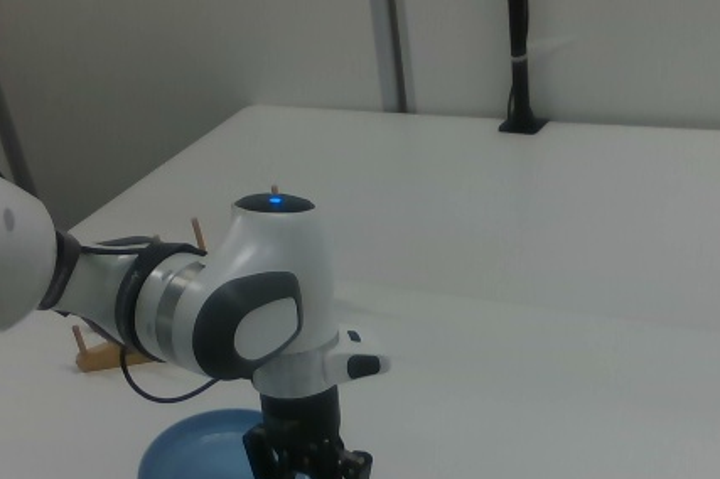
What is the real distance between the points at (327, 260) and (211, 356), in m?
0.148
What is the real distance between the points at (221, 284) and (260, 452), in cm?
26.9
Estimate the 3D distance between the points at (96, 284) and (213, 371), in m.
0.126
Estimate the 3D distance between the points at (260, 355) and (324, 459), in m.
0.180
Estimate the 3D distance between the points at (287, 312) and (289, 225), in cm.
7.3
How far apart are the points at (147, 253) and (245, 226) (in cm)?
9.0
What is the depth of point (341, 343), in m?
0.933
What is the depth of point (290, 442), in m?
0.954
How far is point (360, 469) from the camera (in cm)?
96.3
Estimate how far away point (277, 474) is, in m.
1.013
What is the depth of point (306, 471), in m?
0.987
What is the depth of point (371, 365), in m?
0.940
